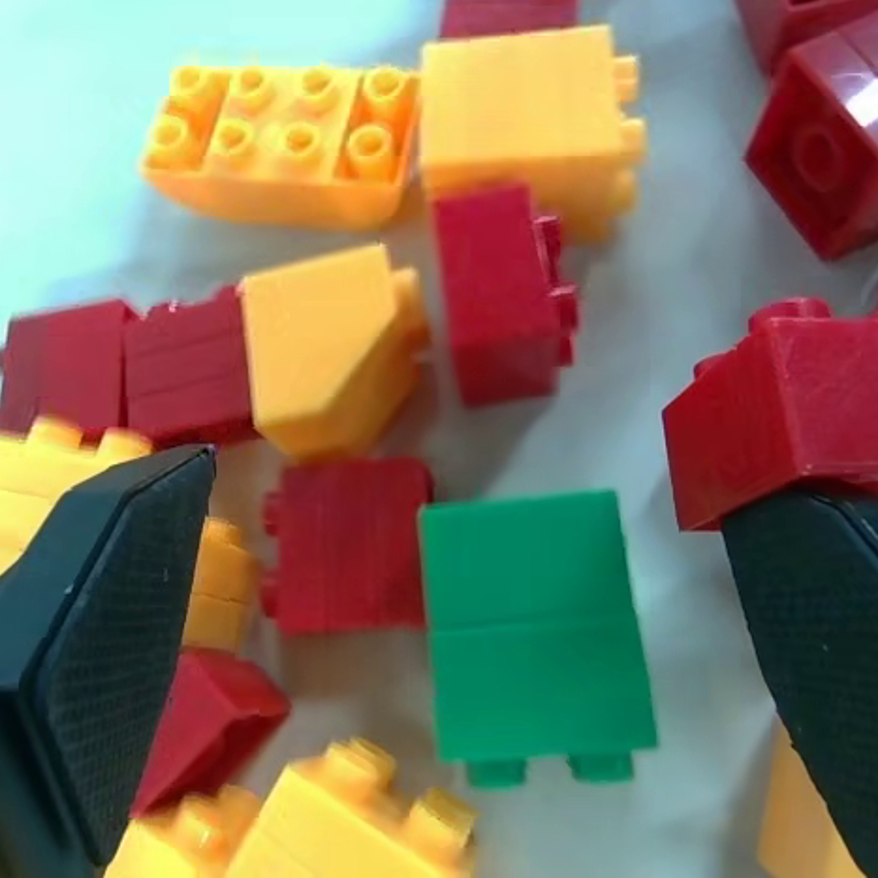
Prompt: How wide is the green block, so I know how far to open the claw (millimetres)? No need to be exact.
Response: 29 mm

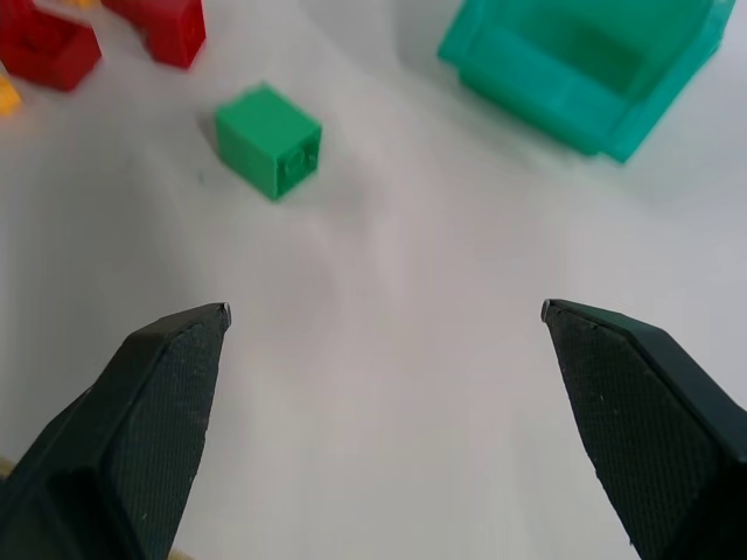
Prompt: How wide is the block, so I know how far to open the claw (millimetres)? No need to be exact.
Response: 50 mm

